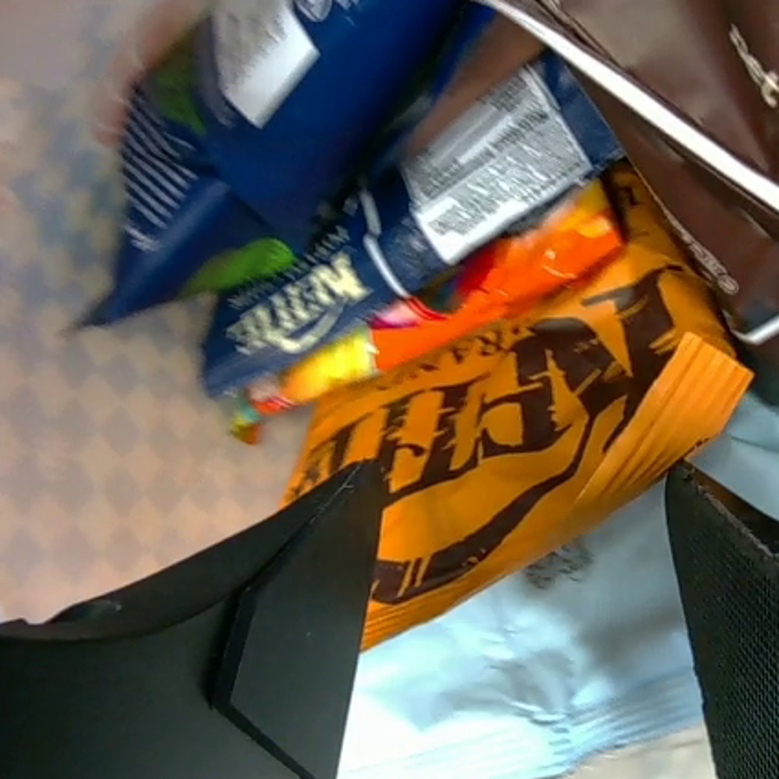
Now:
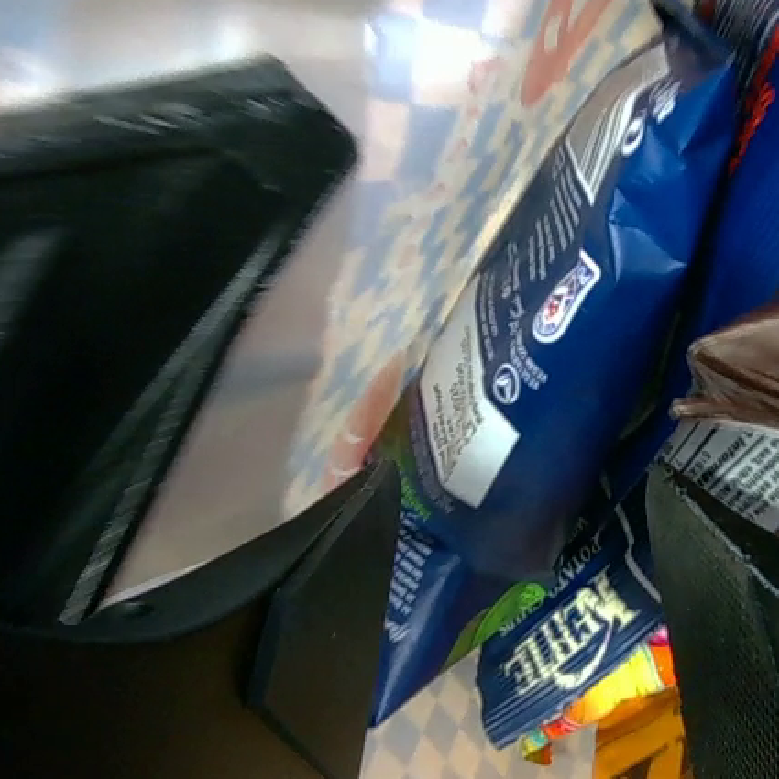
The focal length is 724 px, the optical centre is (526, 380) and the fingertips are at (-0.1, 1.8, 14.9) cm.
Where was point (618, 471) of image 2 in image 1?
[375, 161]
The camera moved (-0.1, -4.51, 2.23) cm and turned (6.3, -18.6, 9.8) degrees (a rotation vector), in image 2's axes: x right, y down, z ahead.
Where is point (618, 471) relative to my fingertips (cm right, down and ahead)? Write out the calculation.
Same point in image 1: (375, 161)
Lens distortion: small
With the camera's turn undone = (375, 161) rotated by (-6.3, 18.6, -9.8) degrees = (586, 257)
Parallax in y = 257 - 471 = -214 px
Pixels from centre = 257 - 380 = -123 px
Depth = (focal length * move down - pixels from centre * move ahead) / parallax = (724 * (-4.51) - (-123) * 2.23) / (-214) = (-3265.24 - (-274.29)) / (-214) = -2990.95 / (-214) = 14.0 cm
Right of the camera = (x - centre x) * depth / focal length = (618 - 526) * 14.0 / 724 = 1.8 cm
Down from the camera = (y - centre y) * depth / focal length = (471 - 380) * 14.0 / 724 = 1.8 cm
Offset = (right, down, depth) - fingertips = (1.8, 1.8, 14.0) - (-0.1, 1.8, 14.9) = (1.9, 0.0, -0.9) cm
Between the fingers? yes
